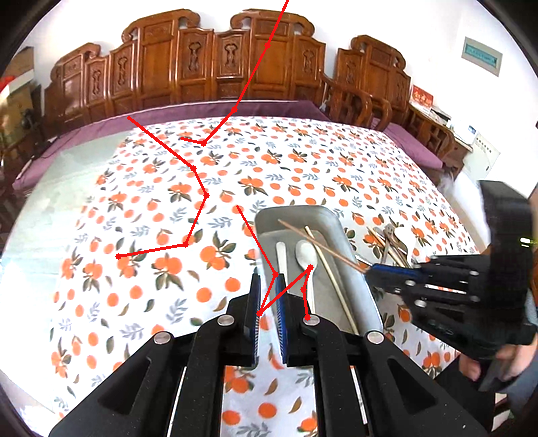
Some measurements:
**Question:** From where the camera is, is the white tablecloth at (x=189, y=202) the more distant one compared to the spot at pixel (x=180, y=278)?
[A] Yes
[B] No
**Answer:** [A]

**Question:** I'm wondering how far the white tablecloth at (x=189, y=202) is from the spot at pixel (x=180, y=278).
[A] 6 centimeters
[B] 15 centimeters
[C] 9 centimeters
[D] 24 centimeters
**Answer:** [B]

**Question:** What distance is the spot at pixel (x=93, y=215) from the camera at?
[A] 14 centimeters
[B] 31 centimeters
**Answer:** [B]

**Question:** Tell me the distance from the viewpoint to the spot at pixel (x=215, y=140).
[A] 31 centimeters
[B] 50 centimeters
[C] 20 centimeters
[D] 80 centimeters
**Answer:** [B]

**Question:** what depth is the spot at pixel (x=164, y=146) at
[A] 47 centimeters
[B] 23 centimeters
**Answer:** [A]

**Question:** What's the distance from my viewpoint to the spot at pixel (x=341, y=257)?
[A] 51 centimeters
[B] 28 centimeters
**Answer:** [B]

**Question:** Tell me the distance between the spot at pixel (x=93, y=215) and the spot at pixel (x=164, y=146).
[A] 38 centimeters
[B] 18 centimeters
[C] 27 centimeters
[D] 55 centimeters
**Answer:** [C]

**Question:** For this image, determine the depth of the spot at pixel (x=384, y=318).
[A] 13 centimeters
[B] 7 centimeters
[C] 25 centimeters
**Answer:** [C]

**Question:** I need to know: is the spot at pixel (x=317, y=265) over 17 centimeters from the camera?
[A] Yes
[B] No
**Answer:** [A]

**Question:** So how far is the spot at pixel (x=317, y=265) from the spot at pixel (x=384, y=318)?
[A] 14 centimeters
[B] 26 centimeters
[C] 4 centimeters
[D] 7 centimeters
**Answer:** [A]

